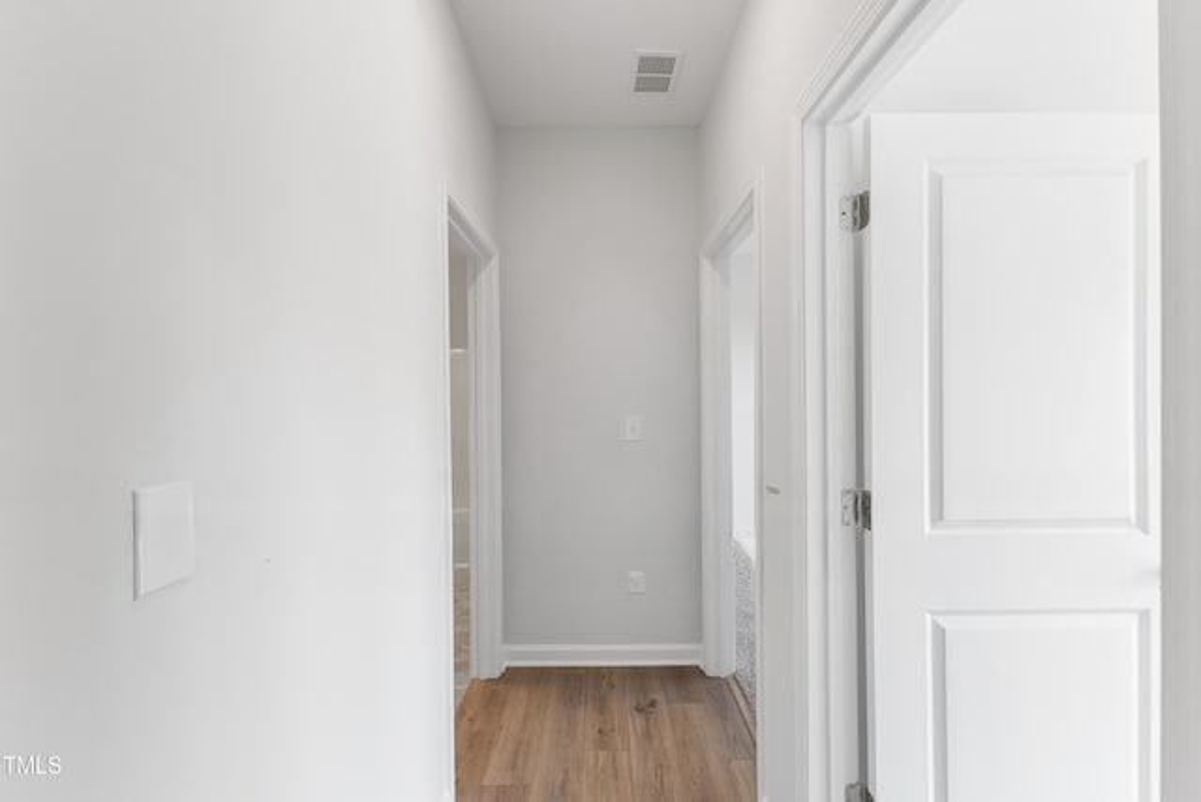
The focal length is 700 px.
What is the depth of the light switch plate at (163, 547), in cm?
76.7
